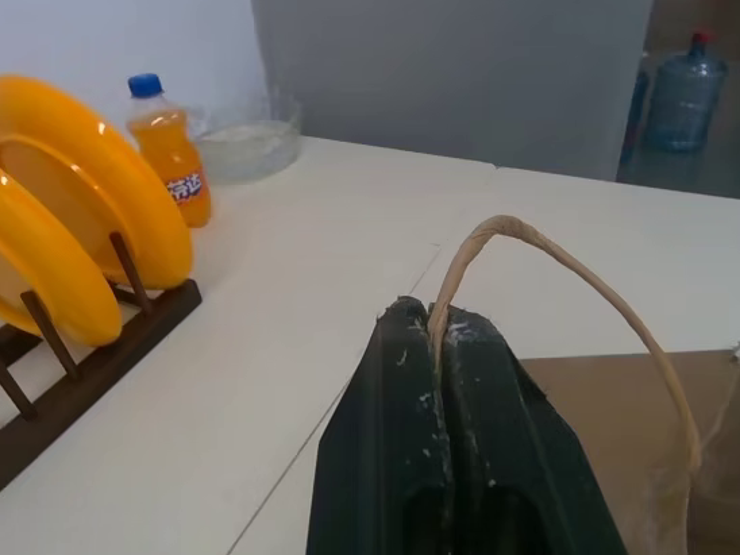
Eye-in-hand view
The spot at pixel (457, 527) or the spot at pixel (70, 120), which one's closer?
spot at pixel (457, 527)
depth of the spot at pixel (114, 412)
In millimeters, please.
393
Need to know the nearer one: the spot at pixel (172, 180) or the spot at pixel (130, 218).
spot at pixel (130, 218)
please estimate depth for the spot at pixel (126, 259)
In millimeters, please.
424
